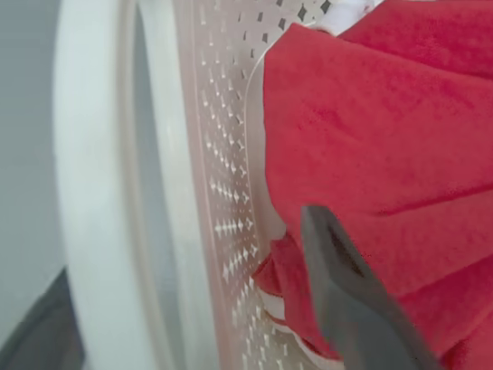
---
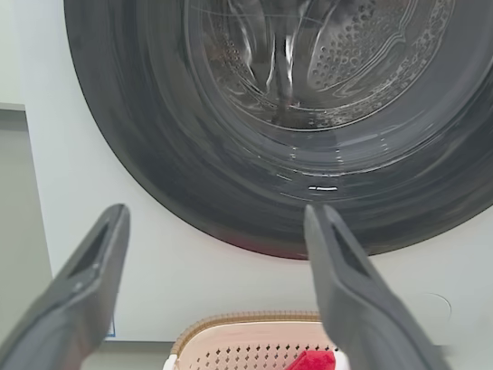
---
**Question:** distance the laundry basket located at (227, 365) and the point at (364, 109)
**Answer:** Around 34.5 centimeters, point to point.

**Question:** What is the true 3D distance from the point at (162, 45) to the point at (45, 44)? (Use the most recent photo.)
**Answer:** It comes to 10.4 centimeters.

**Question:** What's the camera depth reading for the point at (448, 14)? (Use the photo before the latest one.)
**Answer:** The point at (448, 14) sits about 14.7 centimeters away.

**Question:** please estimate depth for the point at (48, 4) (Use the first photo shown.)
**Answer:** Its depth is about 23.0 centimeters.

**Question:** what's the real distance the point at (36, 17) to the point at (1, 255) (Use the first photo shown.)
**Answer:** roughly 12.8 centimeters

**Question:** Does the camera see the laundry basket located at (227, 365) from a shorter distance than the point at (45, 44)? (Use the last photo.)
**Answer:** no

